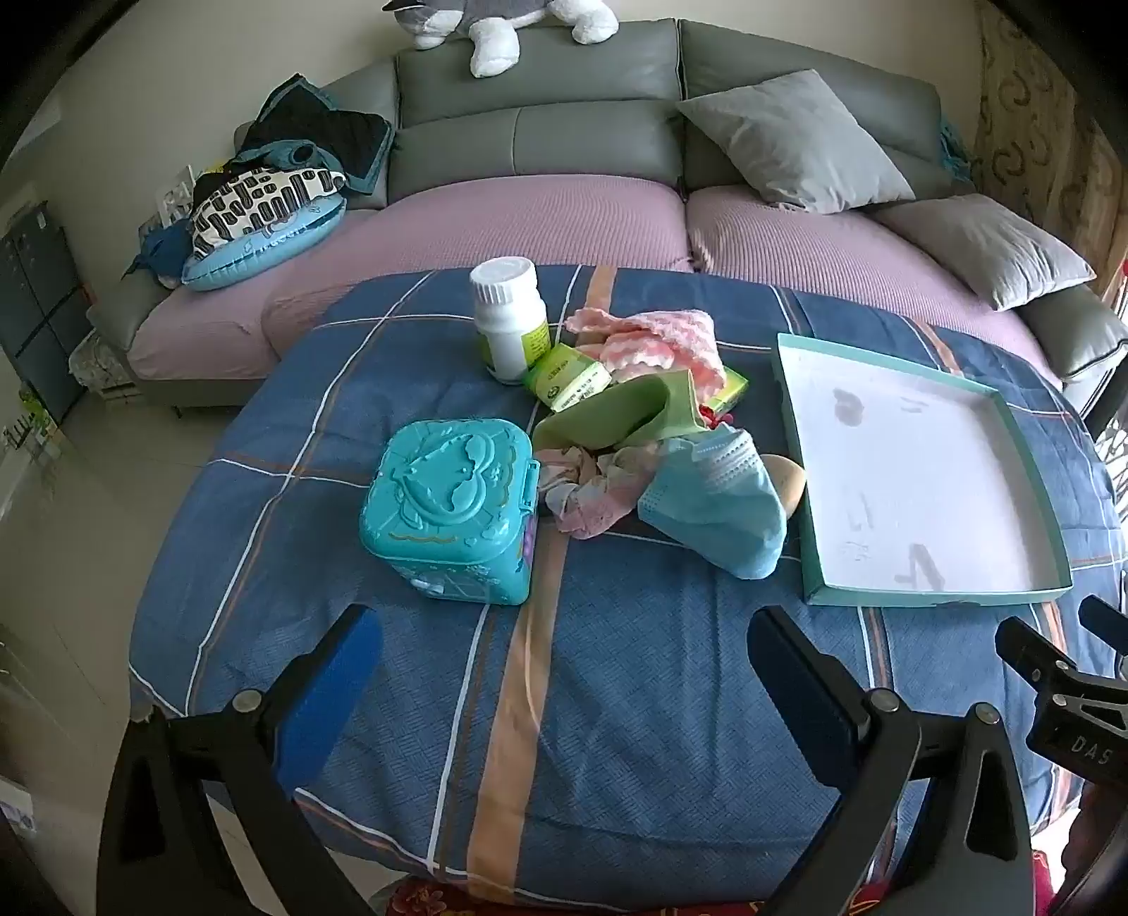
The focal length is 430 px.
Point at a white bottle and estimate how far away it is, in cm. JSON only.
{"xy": [511, 316], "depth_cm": 30.8}
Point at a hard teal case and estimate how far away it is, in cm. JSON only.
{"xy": [448, 513], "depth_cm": 18.5}
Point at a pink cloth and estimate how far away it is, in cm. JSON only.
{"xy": [648, 342], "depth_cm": 30.1}
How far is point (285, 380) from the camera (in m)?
0.387
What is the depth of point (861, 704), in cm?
6.2
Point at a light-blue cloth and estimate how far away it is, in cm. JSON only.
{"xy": [710, 497], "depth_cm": 18.8}
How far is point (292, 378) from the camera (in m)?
0.389
